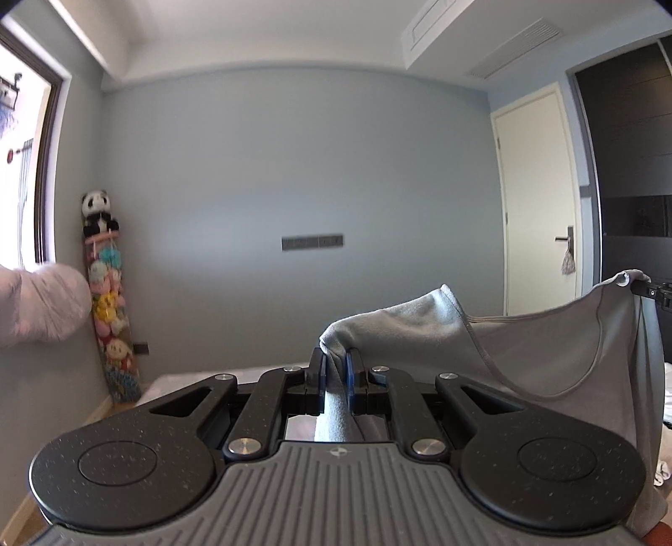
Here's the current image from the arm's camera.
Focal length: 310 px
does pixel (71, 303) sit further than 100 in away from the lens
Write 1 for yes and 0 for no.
0

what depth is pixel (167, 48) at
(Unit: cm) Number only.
166.0

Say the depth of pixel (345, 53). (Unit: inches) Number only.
77.5

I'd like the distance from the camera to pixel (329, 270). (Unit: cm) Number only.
216.9

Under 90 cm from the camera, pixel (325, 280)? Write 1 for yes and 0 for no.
0

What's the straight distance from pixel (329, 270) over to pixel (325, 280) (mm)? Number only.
77

